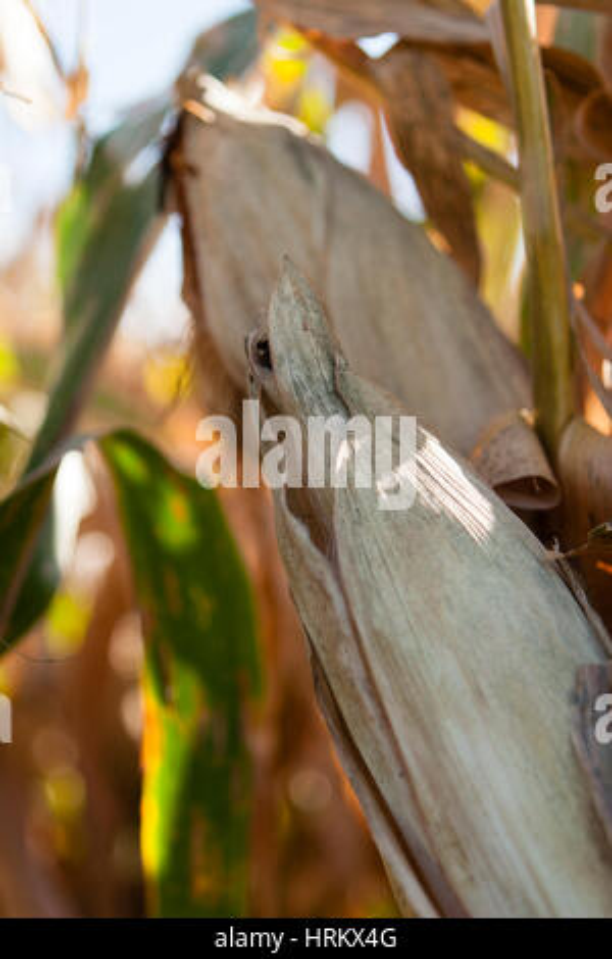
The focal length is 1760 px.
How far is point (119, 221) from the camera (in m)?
0.73
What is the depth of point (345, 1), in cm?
66.5
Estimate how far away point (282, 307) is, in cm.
51.4
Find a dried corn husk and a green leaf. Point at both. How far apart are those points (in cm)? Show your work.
Dried corn husk: pixel (355, 282), depth ~ 64.8 cm
Green leaf: pixel (190, 686), depth ~ 71.2 cm
Difference across the image ~ 17.0 cm
Depth difference = 71.2 - 64.8 = 6.4 cm
Distance = sqrt(difference across the image**2 + depth difference**2) = sqrt(17.0**2 + 6.4**2) = 18.2 cm
